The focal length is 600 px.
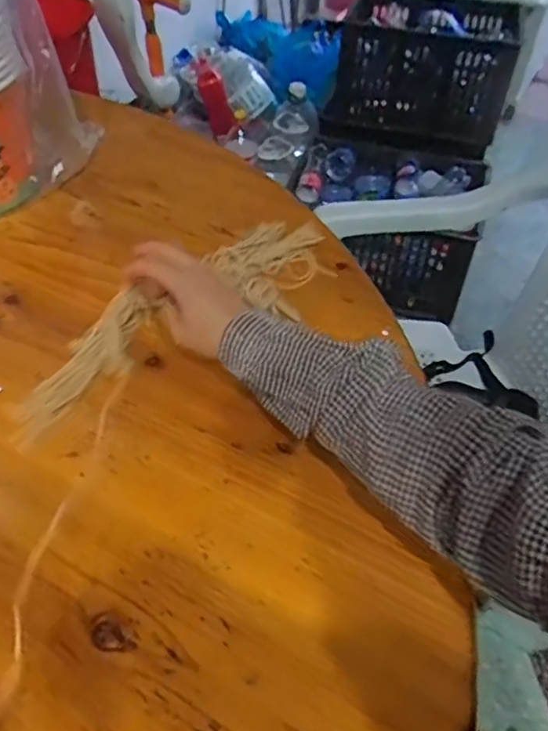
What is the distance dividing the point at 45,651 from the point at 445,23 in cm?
163.9

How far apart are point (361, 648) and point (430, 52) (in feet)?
4.692

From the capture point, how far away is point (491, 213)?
101.6 cm

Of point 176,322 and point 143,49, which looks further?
point 143,49

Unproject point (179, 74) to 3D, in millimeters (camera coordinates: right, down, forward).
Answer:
(-298, -914, 1903)

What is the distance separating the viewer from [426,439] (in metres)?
0.386

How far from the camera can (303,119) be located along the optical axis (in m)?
1.642

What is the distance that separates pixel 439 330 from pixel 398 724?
2.567ft

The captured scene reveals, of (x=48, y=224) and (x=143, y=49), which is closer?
(x=48, y=224)

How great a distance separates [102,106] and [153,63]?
712 mm

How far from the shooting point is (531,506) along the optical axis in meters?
0.325

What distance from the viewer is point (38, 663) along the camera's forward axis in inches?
14.14

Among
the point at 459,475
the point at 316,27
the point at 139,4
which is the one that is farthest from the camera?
the point at 316,27

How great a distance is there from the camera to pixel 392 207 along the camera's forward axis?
38.69 inches

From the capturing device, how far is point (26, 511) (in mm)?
425

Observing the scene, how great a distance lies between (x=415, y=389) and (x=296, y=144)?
1377mm

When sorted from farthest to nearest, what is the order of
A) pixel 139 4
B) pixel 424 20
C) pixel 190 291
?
pixel 424 20 → pixel 139 4 → pixel 190 291

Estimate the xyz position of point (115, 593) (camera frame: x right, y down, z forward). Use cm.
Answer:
(-10.5, 15.1, 38.9)

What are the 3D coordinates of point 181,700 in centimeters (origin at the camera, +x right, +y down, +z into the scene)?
(-5.5, 20.0, 34.9)

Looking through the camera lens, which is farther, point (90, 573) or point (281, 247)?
point (281, 247)

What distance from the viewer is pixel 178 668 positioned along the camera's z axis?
1.181ft

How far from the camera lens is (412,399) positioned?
0.404 meters

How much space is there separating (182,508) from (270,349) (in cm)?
13.6
